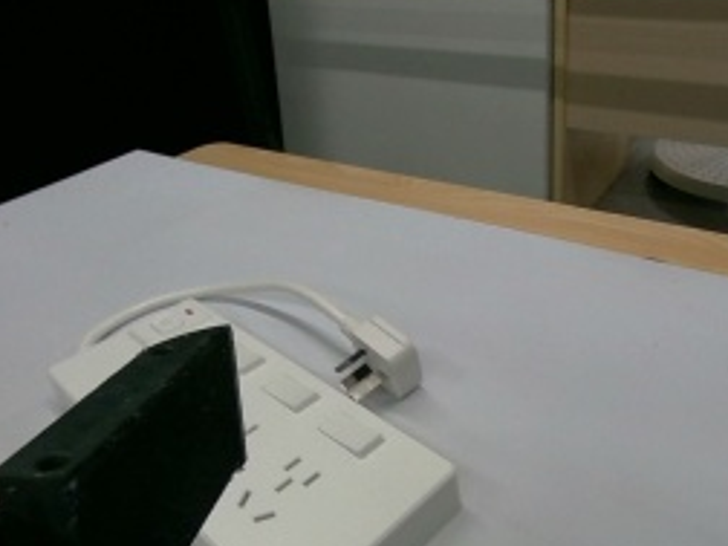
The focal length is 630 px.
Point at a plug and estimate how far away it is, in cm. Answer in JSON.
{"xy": [382, 362], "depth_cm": 30.7}
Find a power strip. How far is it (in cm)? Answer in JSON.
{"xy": [342, 498], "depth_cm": 24.3}
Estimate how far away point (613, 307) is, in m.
0.38
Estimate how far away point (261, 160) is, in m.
0.69
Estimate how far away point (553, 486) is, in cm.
27.3
